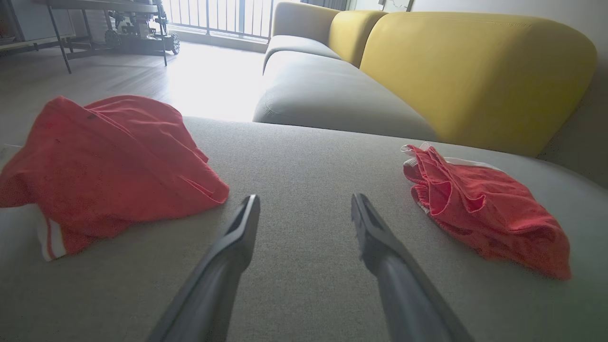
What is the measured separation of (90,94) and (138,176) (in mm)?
1653

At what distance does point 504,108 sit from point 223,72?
87.23 inches

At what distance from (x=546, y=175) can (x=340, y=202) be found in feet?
1.614

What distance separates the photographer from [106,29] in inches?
88.25

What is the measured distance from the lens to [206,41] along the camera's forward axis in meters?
3.243

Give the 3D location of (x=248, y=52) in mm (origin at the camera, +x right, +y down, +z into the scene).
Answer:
(-789, -1823, 3239)

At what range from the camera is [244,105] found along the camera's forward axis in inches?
62.81

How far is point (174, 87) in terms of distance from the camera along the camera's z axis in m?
1.641

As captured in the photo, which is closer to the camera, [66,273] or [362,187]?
[66,273]

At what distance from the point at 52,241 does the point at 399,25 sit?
1.398 meters

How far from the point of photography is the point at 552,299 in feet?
0.713

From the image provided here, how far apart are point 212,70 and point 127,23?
3.673 ft

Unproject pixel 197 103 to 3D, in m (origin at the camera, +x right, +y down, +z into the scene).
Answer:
(-0.685, -0.501, 1.477)

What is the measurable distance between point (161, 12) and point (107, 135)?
293.6 cm

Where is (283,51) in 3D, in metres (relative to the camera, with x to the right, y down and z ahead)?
(-0.132, -0.821, 1.452)

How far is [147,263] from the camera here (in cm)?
18.7

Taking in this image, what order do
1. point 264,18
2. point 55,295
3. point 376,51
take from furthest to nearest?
point 264,18 > point 376,51 > point 55,295

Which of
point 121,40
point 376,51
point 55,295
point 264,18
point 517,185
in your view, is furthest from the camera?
point 264,18

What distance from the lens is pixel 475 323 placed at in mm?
191

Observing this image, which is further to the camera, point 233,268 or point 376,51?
point 376,51

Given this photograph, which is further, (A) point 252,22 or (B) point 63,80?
(A) point 252,22

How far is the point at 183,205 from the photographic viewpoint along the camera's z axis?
226mm

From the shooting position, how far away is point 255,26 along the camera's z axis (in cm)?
336.3
